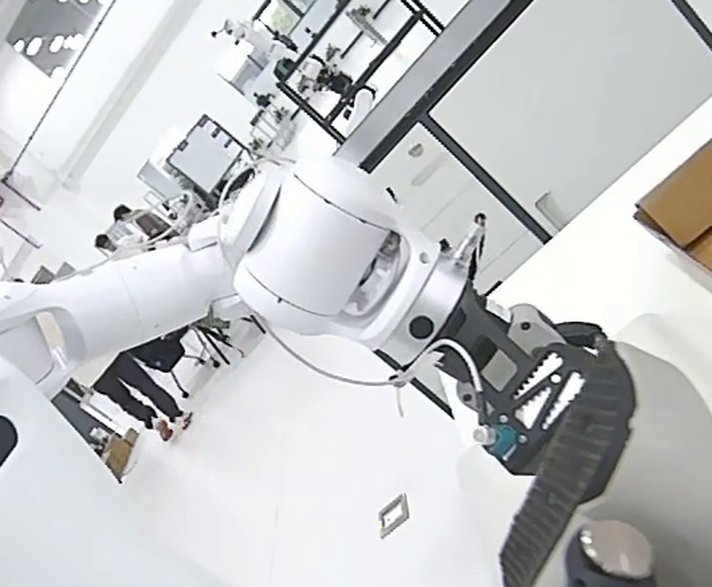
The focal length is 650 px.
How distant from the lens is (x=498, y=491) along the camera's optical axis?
644 mm

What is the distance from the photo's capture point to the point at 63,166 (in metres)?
5.772

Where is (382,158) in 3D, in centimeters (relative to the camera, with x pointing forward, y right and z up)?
(106.5, 2.6, 20.8)

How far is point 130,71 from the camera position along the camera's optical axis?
5.718 m

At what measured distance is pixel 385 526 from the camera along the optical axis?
6.580ft

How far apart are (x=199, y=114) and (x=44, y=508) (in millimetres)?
5882

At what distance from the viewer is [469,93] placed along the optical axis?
1.043 metres

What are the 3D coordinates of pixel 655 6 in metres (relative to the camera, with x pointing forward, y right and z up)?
(1.040, 0.431, 0.421)

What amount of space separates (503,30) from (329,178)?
73.7 centimetres

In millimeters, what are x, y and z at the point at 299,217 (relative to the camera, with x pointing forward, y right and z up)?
(388, -39, 43)

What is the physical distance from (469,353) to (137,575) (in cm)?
27.0

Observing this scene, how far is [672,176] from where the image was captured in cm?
66.5

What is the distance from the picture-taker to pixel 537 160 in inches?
43.21

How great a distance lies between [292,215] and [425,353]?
11.7cm

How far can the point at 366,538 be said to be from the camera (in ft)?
6.690

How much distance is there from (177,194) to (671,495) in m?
5.797

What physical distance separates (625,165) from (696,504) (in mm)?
1126

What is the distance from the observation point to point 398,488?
2091 mm
